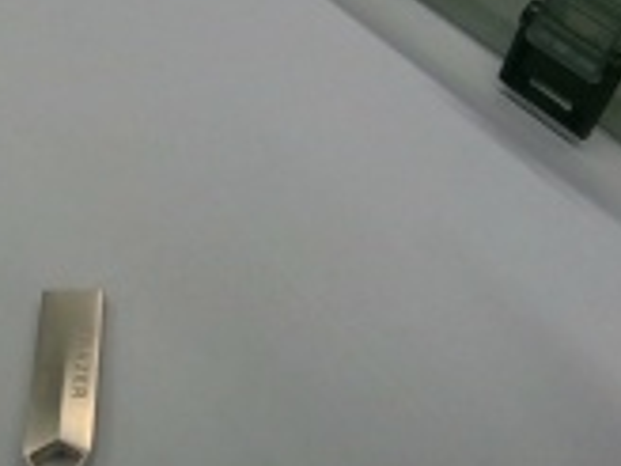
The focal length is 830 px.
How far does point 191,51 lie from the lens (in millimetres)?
215

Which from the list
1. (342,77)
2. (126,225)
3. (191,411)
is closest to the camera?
(191,411)

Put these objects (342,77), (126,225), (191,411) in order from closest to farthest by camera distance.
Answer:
(191,411)
(126,225)
(342,77)

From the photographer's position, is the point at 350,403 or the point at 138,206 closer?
the point at 350,403

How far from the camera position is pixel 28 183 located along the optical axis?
0.183 m

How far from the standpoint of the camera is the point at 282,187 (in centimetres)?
19.0

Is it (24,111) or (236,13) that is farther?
(236,13)

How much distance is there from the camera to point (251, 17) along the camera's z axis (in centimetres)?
22.6

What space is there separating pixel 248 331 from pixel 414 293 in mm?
36

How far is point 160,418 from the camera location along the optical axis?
0.504ft

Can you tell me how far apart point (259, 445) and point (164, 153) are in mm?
74

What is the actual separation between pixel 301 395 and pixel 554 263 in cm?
6.5

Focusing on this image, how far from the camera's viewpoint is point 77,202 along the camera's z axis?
7.12 inches

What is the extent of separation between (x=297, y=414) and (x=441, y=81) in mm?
102

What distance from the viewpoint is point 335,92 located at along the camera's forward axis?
0.692 ft

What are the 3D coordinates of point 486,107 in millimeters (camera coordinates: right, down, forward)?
(44, -32, 213)

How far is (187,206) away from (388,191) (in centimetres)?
4.6

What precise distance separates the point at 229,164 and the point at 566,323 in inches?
3.18

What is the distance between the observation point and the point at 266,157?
19.5 centimetres

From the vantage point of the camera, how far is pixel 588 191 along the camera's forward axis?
19.9cm

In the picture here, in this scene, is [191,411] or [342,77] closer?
[191,411]

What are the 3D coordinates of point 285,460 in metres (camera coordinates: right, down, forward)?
(-0.005, 0.041, 0.152)

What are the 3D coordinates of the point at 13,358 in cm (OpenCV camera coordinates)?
(-5.8, 2.4, 15.7)
